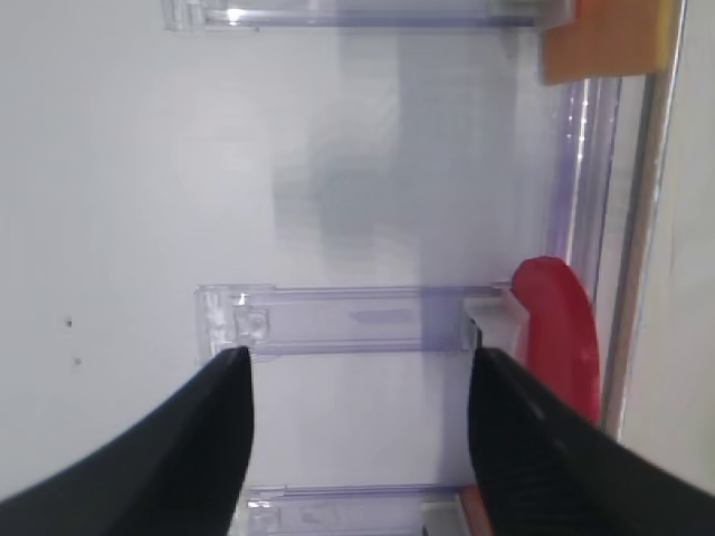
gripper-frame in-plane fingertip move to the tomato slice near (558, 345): 7.3 cm to the right; 3.9 cm down
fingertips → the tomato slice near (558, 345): 11.0 cm
